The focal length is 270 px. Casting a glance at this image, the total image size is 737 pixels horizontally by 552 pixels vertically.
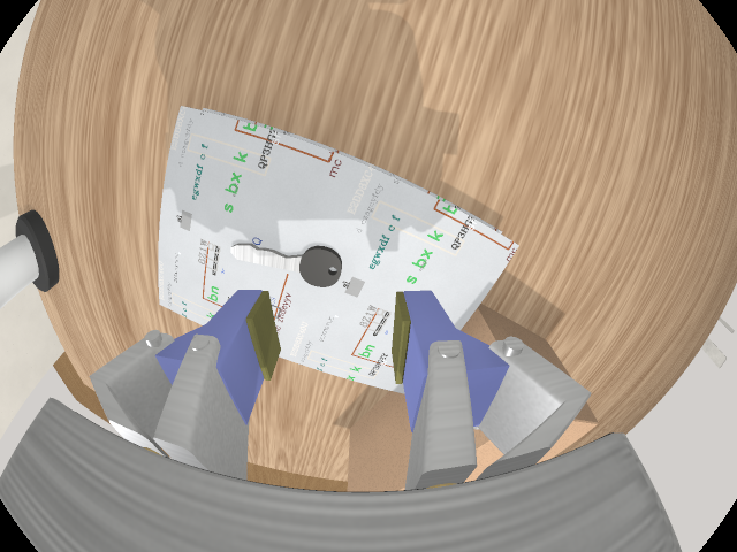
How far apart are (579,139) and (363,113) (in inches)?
4.81

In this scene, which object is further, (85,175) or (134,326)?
(134,326)

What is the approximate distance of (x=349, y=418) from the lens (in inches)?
8.41

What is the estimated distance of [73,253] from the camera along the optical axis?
0.440ft

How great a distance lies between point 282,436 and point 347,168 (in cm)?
26.4

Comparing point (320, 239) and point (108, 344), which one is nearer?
point (320, 239)

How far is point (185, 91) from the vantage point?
0.093 metres

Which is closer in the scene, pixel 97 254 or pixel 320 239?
pixel 320 239

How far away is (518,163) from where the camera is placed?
0.115 meters

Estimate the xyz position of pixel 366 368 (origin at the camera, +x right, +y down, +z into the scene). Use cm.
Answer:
(-0.1, 5.5, 15.2)

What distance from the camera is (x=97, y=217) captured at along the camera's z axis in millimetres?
122

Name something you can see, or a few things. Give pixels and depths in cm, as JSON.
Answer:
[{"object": "key", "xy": [302, 263], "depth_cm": 11.5}, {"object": "book", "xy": [298, 214], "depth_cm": 10.8}]

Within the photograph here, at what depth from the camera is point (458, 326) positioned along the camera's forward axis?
137mm

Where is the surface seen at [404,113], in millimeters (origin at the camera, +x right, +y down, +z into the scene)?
(17, -74, 106)

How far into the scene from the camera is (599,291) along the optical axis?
0.153 m

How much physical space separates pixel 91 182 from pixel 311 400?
24.6 centimetres

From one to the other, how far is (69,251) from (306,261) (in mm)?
247

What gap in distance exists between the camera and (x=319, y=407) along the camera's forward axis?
0.206 meters
